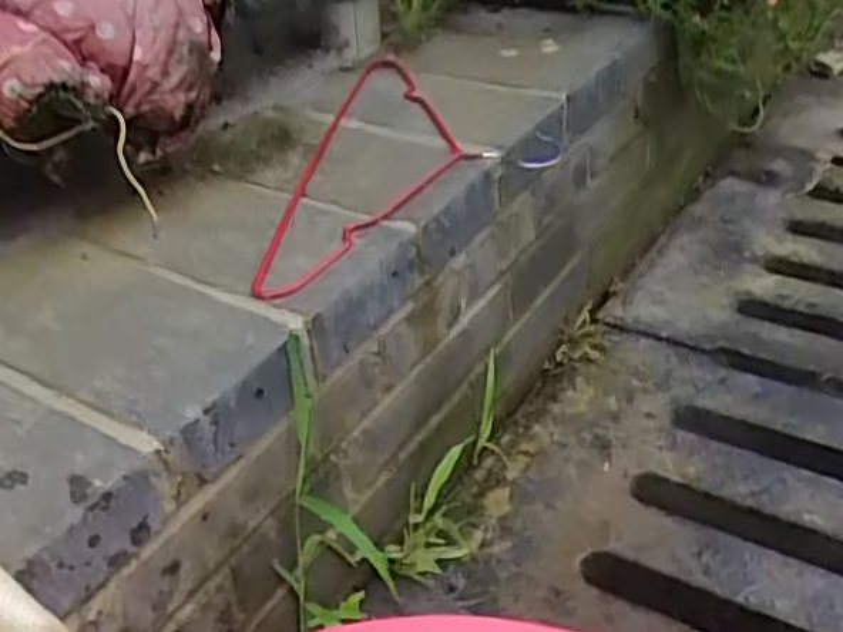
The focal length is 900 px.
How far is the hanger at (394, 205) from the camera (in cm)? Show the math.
Opposite edges: (265, 299), (558, 153)
Physical size ~ 25.5 cm
Apparent size = sqrt((558 - 265)**2 + (299 - 153)**2) = 327 px
Distance from the camera = focal length * physical size / apparent size = 900 * 25.5 / 327 = 70.2 cm
